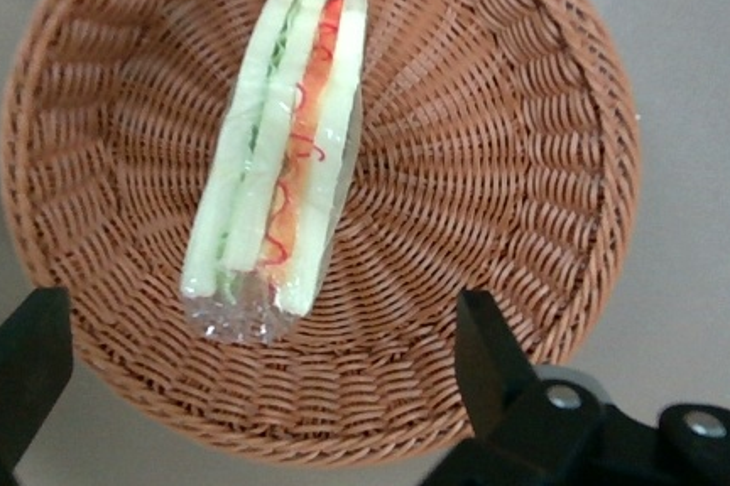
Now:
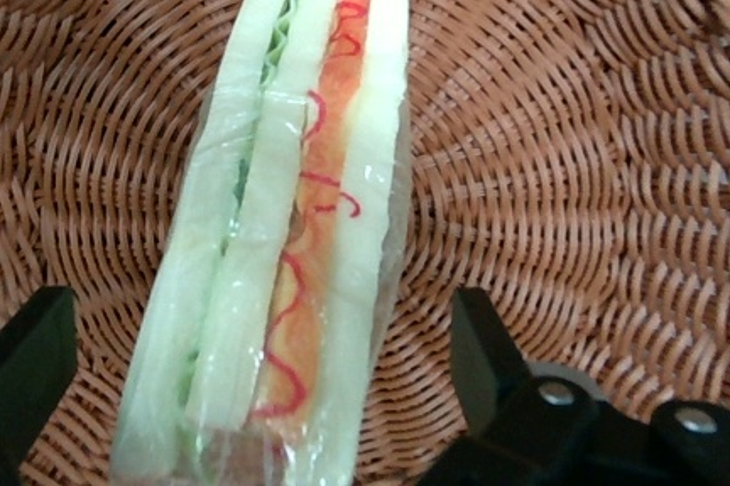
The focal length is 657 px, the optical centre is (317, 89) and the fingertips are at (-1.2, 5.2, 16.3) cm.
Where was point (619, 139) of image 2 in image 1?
[520, 116]
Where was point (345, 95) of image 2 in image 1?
[319, 86]
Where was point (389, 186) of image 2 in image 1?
[344, 143]
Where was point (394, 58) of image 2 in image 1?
[353, 63]
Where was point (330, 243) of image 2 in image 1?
[305, 175]
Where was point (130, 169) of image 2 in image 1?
[179, 133]
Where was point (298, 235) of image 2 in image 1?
[287, 171]
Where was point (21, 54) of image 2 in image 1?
[106, 54]
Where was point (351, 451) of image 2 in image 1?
[312, 287]
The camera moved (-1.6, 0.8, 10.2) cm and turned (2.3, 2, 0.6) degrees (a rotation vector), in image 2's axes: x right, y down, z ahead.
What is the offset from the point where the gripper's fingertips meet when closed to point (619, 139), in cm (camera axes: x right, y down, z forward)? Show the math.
In image 1: (520, 116)
Lens distortion: small
Without the rotation = (520, 116) rotated by (-2.3, -2, -0.6) degrees = (496, 140)
Parallax in x = 496 - 619 = -123 px
Pixels from centre = 496 - 317 = 179 px
Depth = (focal length * move right - pixels from centre * move ahead) / parallax = (657 * (-1.6) - 179 * 10.2) / (-123) = (-1051.2 - 1825.8) / (-123) = -2877 / (-123) = 23.4 cm
Right of the camera = (x - centre x) * depth / focal length = (619 - 317) * 23.4 / 657 = 10.8 cm
Down from the camera = (y - centre y) * depth / focal length = (139 - 89) * 23.4 / 657 = 1.8 cm
Offset = (right, down, depth) - fingertips = (10.8, 1.8, 23.4) - (-1.2, 5.2, 16.3) = (12.0, -3.4, 7.1) cm
Between the fingers? no
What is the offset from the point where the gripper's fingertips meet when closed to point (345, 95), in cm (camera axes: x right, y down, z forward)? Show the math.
In image 1: (319, 86)
Lens distortion: small
Without the rotation = (319, 86) rotated by (-2.3, -2, -0.6) degrees = (296, 112)
Parallax in x = 296 - 345 = -49 px
Pixels from centre = 296 - 317 = -21 px
Depth = (focal length * move right - pixels from centre * move ahead) / parallax = (657 * (-1.6) - (-21) * 10.2) / (-49) = (-1051.2 - (-214.2)) / (-49) = -837 / (-49) = 17.1 cm
Right of the camera = (x - centre x) * depth / focal length = (345 - 317) * 17.1 / 657 = 0.7 cm
Down from the camera = (y - centre y) * depth / focal length = (95 - 89) * 17.1 / 657 = 0.2 cm
Offset = (right, down, depth) - fingertips = (0.7, 0.2, 17.1) - (-1.2, 5.2, 16.3) = (1.9, -5.0, 0.8) cm
Between the fingers? no
